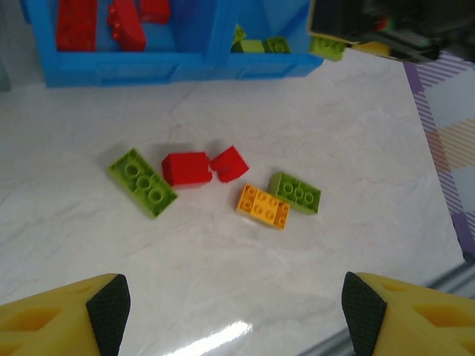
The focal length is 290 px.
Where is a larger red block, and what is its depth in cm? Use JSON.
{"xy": [124, 21], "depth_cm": 28.2}
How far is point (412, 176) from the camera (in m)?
0.500
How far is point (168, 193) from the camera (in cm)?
28.2
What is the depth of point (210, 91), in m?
0.351
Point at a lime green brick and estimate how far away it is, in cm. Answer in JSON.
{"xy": [151, 190], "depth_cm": 27.4}
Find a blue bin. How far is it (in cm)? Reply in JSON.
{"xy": [194, 44], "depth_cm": 30.0}
